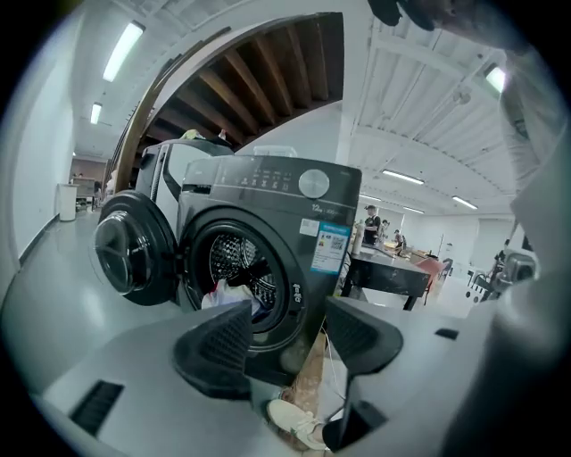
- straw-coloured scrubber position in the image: Not found.
